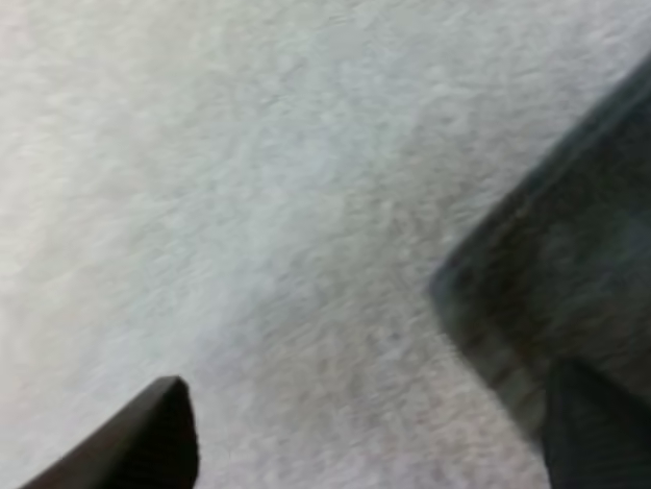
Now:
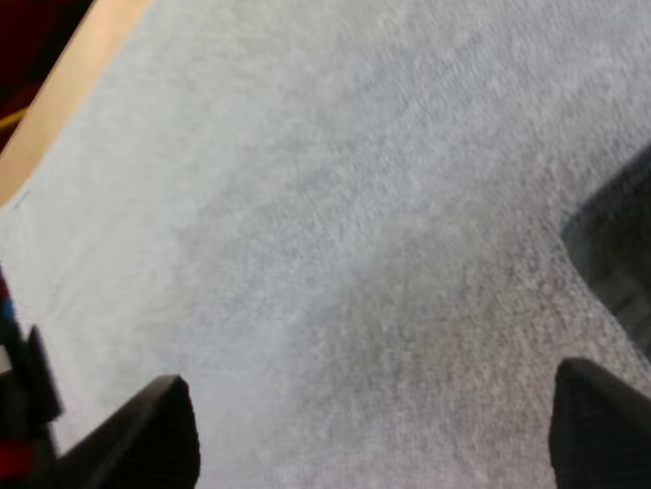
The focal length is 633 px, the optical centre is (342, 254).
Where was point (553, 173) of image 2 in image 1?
[401, 224]
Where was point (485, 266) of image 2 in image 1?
[344, 333]
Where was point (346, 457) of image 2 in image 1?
out of view
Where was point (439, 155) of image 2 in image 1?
[277, 204]
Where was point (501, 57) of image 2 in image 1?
[332, 84]
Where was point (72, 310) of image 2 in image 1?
out of view
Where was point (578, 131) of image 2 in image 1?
[426, 172]
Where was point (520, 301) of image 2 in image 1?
[385, 375]
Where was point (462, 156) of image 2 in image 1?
[304, 204]
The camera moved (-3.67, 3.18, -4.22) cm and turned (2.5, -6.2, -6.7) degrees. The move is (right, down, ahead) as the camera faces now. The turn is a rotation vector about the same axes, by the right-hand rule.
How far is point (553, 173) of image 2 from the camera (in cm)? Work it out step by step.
In image 1: (401, 224)
Lens distortion: small
Without the rotation = (401, 224) rotated by (-2.5, 6.2, 6.7) degrees = (472, 263)
Shift in y = 263 - 173 = 90 px
Pixels from centre = 263 - 254 = 9 px
Depth = (focal length * move down - pixels from centre * move ahead) / shift = (633 * 3.18 - 9 * (-4.22)) / 90 = (2012.94 - (-37.98)) / 90 = 2050.92 / 90 = 22.8 cm
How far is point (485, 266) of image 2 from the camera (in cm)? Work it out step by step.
In image 1: (344, 333)
Lens distortion: small
Without the rotation = (344, 333) rotated by (-2.5, 6.2, 6.7) degrees = (402, 365)
Shift in y = 365 - 266 = 99 px
Pixels from centre = 365 - 254 = 111 px
Depth = (focal length * move down - pixels from centre * move ahead) / shift = (633 * 3.18 - 111 * (-4.22)) / 99 = (2012.94 - (-468.42)) / 99 = 2481.36 / 99 = 25.1 cm
